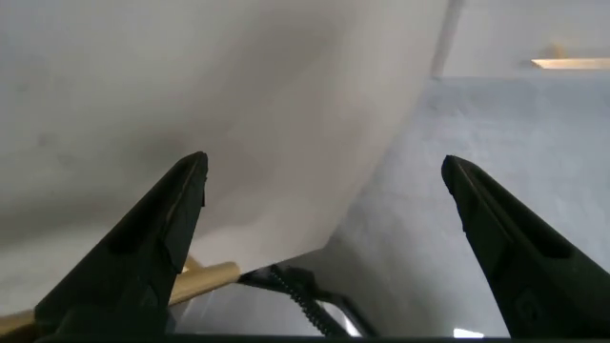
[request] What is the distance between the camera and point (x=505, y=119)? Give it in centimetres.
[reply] Around 66.9 centimetres.
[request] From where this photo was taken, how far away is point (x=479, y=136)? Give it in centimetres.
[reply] Somewhere near 67.3 centimetres.
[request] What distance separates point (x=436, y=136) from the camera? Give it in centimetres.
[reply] Roughly 69.5 centimetres from the viewpoint.
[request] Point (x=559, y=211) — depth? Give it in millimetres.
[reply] Maybe 609 millimetres.
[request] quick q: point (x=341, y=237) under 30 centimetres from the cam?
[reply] no
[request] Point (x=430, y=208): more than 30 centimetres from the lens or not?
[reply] yes
